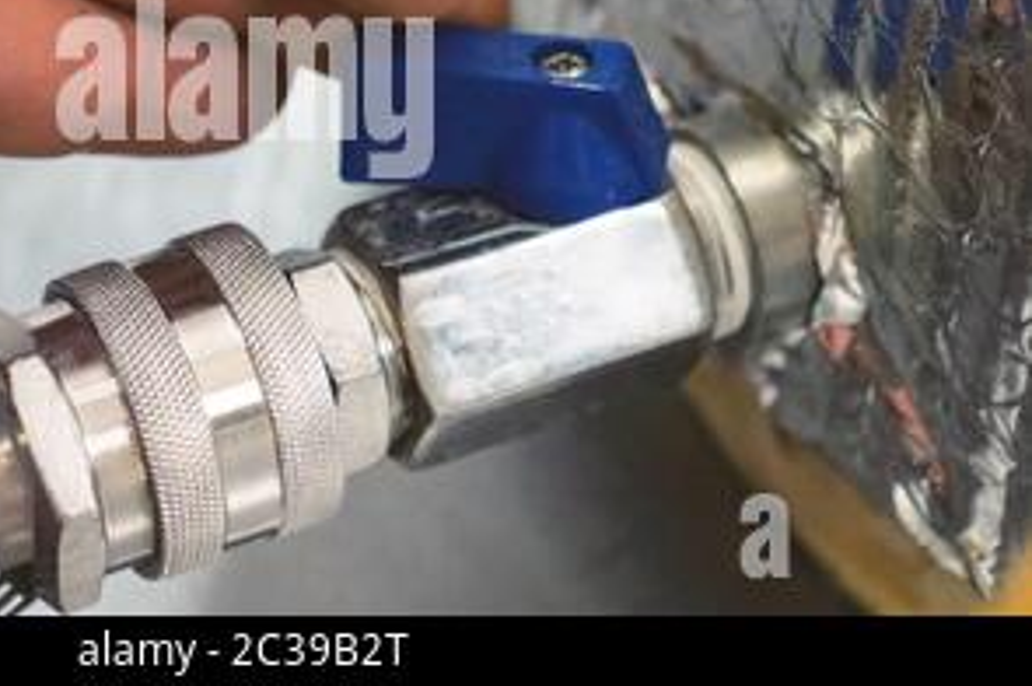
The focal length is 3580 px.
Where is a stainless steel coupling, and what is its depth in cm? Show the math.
Location: (187, 404)
Edges: (26, 456), (386, 341)
Size in pixels = √((386 − 26)² + (456 − 341)²) = 378 px
Physical size ≈ 3.7 cm
Distance = focal length × physical size / size in pixels = 3580 × 3.7 / 378 = 35.0 cm
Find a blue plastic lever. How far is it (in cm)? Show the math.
Location: (522, 124)
Edges: (348, 99), (669, 141)
Size in pixels = √((669 − 348)² + (141 − 99)²) = 324 px
Physical size ≈ 3.3 cm
Distance = focal length × physical size / size in pixels = 3580 × 3.3 / 324 = 36.5 cm
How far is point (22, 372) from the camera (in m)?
0.34
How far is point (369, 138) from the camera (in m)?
0.37
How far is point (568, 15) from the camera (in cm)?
42.9
